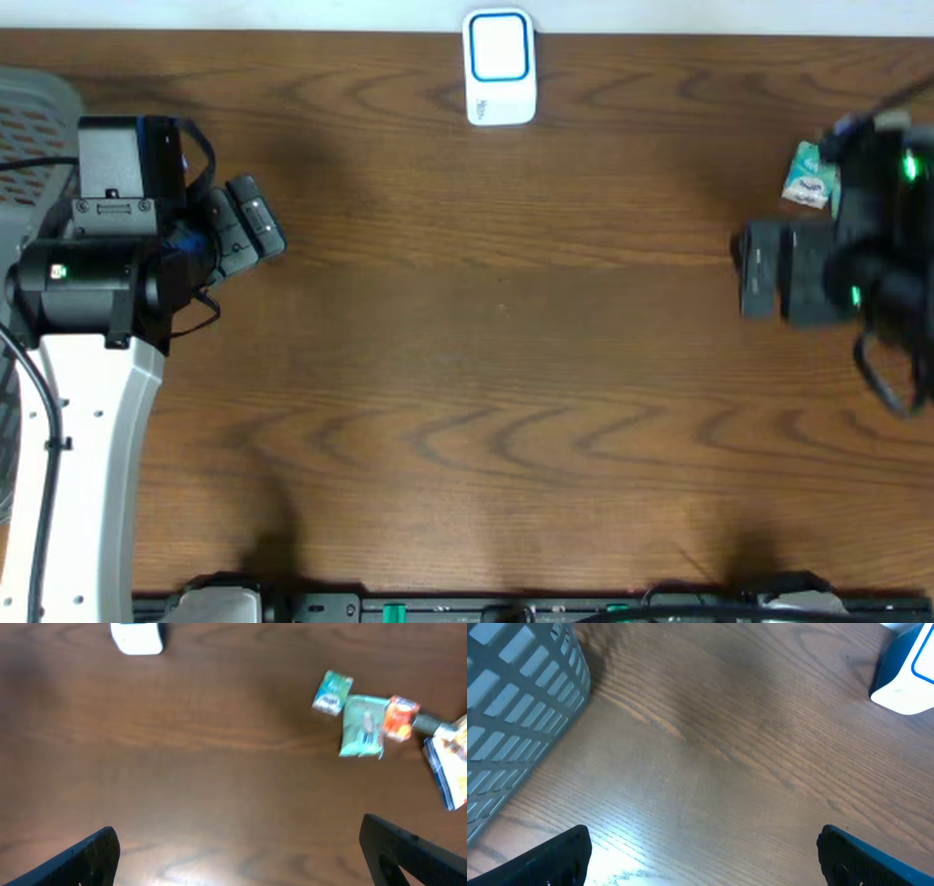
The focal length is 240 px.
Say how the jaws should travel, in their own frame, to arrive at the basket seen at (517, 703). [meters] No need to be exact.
0.14 m left, 0.03 m up, 0.11 m forward
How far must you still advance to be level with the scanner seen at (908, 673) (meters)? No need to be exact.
0.29 m
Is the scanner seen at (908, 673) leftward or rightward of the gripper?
right
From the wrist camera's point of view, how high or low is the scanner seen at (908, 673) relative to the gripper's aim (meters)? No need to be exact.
0.03 m up
